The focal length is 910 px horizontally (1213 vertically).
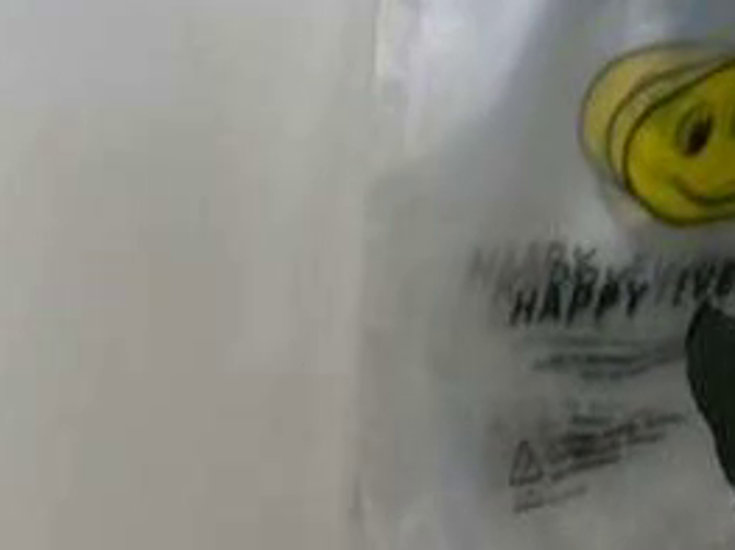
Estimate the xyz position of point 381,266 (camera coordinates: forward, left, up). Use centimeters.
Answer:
(43.2, -0.6, 0.2)

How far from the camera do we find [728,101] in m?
0.460

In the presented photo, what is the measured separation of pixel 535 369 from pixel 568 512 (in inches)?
2.42

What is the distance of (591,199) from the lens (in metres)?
0.459

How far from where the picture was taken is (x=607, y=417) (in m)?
0.488

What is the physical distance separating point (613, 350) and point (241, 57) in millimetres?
218

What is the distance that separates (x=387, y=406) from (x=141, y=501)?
6.08 inches

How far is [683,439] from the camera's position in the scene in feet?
1.657

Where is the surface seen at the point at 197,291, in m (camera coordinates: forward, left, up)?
(0.469, 0.089, -0.007)

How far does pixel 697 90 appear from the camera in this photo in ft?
1.486

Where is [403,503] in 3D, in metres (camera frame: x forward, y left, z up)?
(0.450, -0.017, -0.085)

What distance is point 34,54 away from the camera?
0.424 meters

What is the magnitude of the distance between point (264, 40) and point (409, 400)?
0.149 m

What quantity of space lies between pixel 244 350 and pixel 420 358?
0.098m

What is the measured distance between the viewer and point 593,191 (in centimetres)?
45.8

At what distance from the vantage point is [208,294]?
0.471 meters

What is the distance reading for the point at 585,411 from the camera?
1.587 feet
